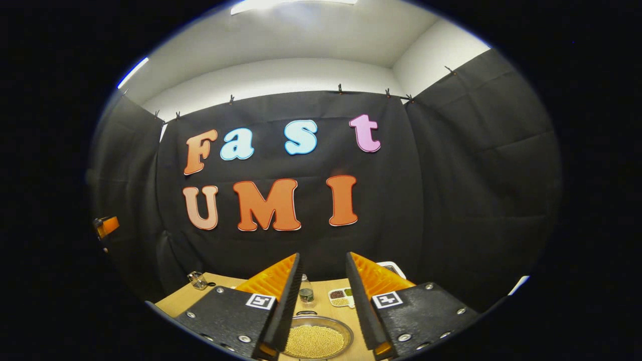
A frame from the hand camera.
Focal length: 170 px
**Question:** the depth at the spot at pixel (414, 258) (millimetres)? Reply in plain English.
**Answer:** The camera is separated from the spot at pixel (414, 258) by 837 mm.

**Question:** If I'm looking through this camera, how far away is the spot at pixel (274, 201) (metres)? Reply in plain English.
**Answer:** In this image, the depth of the spot at pixel (274, 201) is roughly 0.842 m.

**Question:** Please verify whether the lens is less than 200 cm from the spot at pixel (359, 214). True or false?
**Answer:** True

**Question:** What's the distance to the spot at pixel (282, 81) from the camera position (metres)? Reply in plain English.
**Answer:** Relative to the camera, the spot at pixel (282, 81) sits at a depth of 1.265 m.

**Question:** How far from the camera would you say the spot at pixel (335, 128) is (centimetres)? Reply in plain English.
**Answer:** The distance between the lens and the spot at pixel (335, 128) is 91.0 cm.

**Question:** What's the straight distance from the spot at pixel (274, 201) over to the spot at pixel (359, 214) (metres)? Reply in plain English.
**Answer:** Between the spot at pixel (274, 201) and the spot at pixel (359, 214), the distance is 0.483 m.

